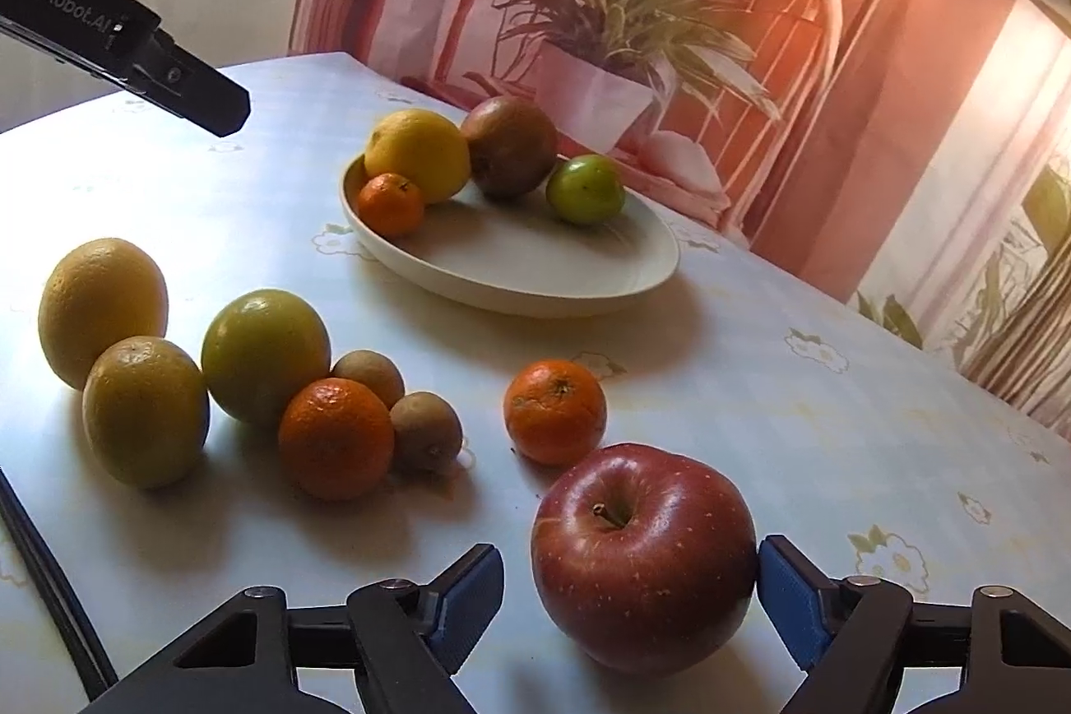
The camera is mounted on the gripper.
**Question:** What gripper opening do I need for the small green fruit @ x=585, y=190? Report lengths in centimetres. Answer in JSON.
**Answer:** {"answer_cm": 4.7}

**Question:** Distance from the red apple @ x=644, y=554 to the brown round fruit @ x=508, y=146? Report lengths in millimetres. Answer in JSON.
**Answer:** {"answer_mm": 307}

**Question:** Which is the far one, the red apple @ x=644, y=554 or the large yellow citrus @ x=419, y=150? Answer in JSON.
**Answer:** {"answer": "large yellow citrus"}

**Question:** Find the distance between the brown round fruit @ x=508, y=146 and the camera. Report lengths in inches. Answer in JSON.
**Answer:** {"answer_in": 13.8}

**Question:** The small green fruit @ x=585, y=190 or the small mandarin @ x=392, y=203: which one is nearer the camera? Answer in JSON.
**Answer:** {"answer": "small mandarin"}

